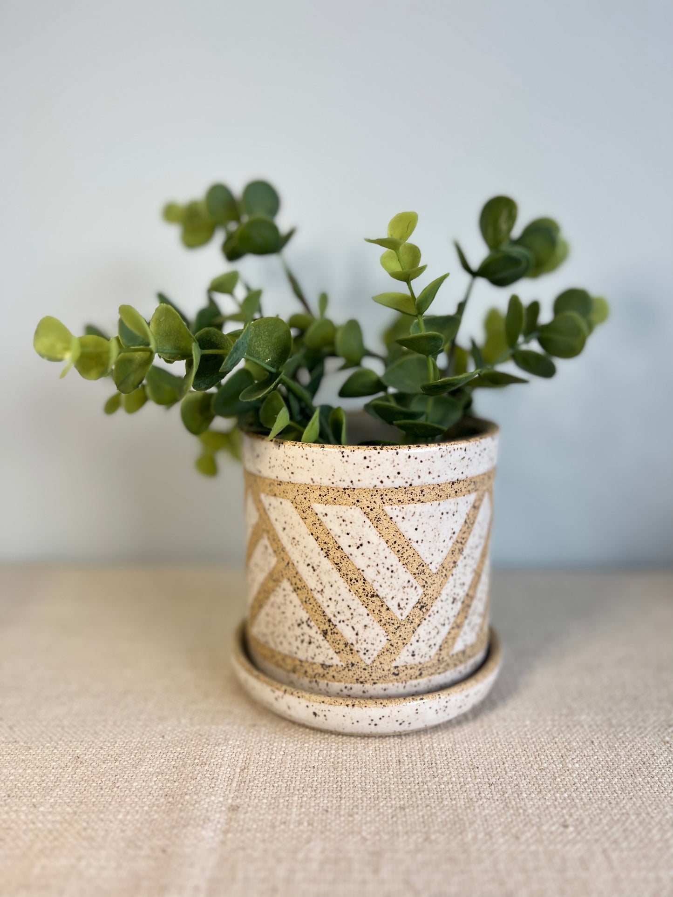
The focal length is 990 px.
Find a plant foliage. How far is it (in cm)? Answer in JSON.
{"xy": [299, 346], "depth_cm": 43.1}
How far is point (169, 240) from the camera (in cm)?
52.9
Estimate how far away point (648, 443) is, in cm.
54.7
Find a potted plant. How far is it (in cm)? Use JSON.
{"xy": [343, 473], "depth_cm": 36.7}
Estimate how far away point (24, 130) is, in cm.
51.4
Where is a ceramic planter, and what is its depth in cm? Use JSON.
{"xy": [368, 572], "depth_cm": 37.4}
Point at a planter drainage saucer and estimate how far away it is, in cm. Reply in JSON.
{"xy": [366, 708], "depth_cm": 38.1}
